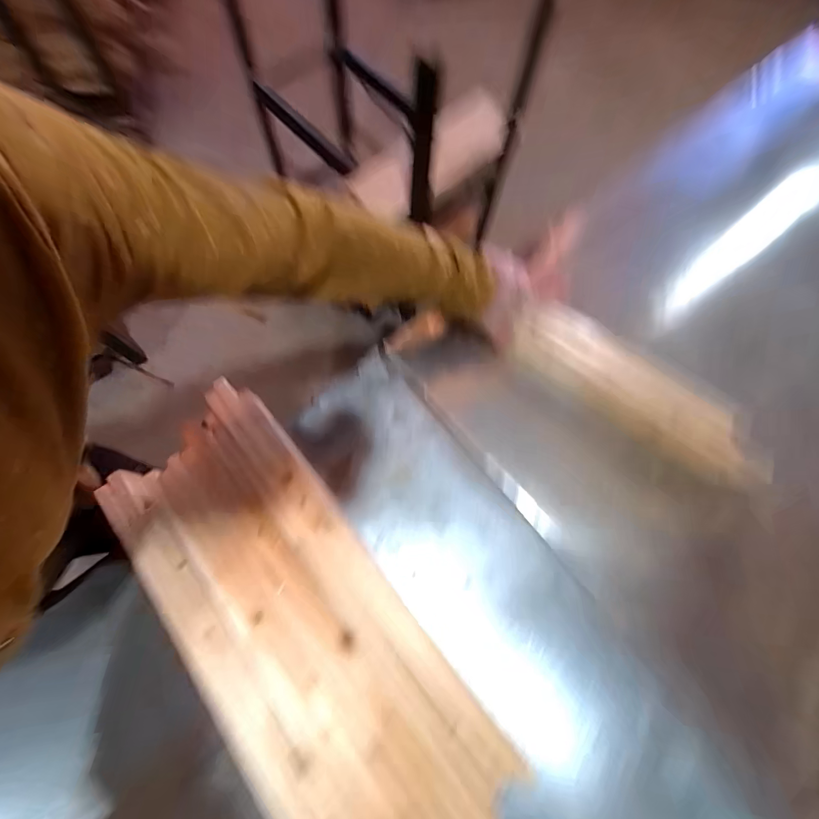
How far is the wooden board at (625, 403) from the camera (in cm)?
49.1
